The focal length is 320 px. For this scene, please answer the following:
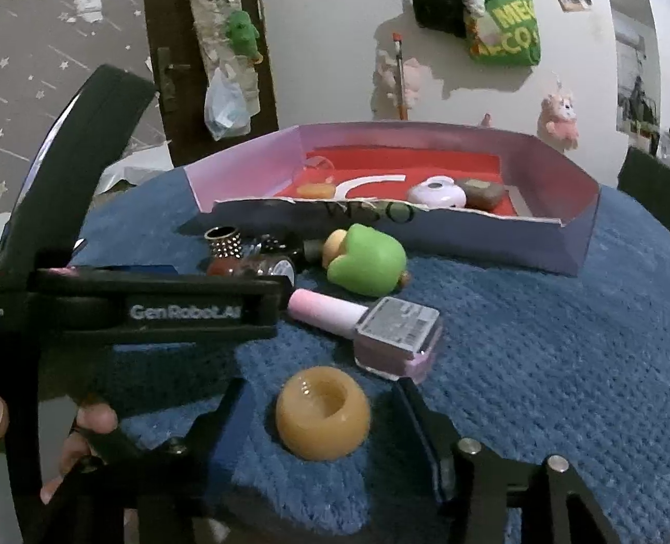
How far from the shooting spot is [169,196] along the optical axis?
43.9 cm

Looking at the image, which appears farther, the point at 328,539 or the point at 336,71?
the point at 336,71

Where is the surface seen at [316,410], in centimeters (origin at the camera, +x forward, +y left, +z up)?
(10.6, 0.6, -5.0)

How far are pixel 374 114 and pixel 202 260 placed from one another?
4.687ft

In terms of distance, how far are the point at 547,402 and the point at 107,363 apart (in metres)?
0.231

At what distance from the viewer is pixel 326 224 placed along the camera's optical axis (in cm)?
22.4

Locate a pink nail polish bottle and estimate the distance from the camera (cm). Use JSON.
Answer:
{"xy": [372, 328], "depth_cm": 13.1}

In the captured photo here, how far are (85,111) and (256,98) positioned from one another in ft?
4.944

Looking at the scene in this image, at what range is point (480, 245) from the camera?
7.59 inches

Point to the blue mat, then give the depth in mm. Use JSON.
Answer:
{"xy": [553, 359], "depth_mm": 125}

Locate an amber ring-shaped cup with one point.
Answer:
[323,413]

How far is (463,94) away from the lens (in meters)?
1.204

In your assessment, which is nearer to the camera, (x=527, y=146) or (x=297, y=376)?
(x=297, y=376)

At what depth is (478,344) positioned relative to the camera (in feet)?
0.462

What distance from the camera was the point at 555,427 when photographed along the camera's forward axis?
3.75 inches

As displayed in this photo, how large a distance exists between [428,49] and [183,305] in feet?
5.051

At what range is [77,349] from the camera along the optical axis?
71mm

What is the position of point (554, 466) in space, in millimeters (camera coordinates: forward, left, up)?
(58, -60, -50)

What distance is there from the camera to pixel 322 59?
1.324m

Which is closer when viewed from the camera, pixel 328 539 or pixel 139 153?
pixel 328 539
